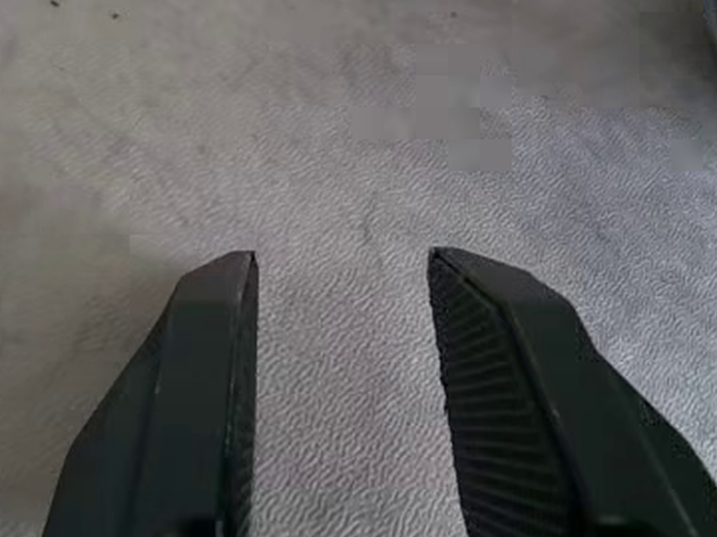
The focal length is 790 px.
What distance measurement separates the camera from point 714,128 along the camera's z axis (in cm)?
17.9

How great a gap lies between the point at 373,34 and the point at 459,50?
0.067 feet

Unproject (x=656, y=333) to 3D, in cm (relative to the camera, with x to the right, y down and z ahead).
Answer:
(5.3, 1.1, 15.1)

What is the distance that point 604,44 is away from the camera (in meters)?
0.185

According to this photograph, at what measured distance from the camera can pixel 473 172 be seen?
0.471 feet

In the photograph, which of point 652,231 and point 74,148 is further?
point 652,231

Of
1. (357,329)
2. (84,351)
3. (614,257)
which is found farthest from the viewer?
(614,257)

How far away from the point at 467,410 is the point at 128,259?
0.160 feet

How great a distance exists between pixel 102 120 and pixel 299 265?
0.037 meters

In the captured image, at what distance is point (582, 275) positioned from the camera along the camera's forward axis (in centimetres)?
15.0

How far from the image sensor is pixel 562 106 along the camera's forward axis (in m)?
0.171

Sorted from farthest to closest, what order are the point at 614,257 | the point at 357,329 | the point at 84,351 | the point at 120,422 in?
the point at 614,257 > the point at 357,329 > the point at 84,351 > the point at 120,422

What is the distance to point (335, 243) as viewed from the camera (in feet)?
0.405

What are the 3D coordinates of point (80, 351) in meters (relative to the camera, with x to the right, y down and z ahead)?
(-0.036, 0.011, 0.098)

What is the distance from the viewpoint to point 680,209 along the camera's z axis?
169 millimetres

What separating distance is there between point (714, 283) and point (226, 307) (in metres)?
0.111

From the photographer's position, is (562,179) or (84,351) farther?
(562,179)

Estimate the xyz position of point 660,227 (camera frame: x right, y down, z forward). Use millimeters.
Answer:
(59, -8, 164)

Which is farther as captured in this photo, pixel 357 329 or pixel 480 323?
pixel 357 329

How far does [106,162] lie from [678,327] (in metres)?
0.107

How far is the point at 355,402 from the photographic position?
0.370ft

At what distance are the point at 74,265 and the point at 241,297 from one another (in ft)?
0.084

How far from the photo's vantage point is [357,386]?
11.5 cm
